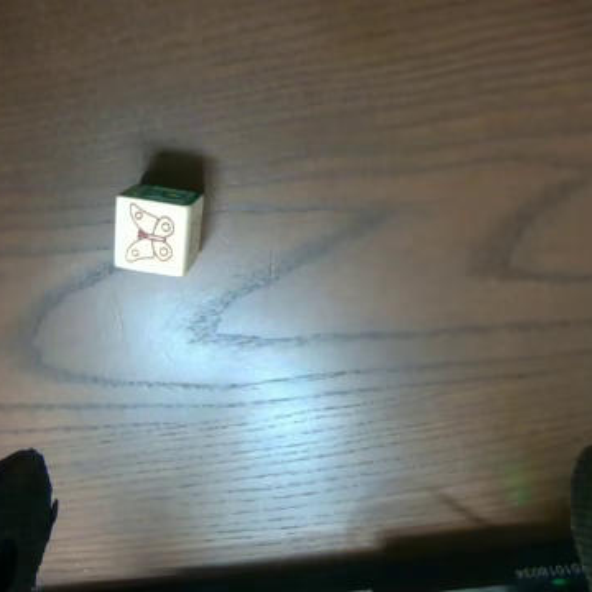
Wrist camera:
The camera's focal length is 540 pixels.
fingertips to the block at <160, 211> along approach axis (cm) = 13.4
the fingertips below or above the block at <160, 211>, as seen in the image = below
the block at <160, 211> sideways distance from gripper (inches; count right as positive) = -2.3
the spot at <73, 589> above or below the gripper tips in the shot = below
